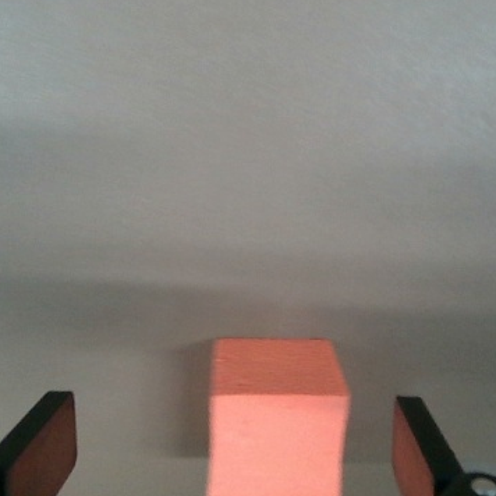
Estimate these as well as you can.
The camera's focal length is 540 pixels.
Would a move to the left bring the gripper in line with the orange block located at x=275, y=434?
No
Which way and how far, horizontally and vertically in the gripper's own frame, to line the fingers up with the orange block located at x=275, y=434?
Right: 1.3 centimetres; down: 3.5 centimetres
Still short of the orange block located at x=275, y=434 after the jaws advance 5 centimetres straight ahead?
Yes
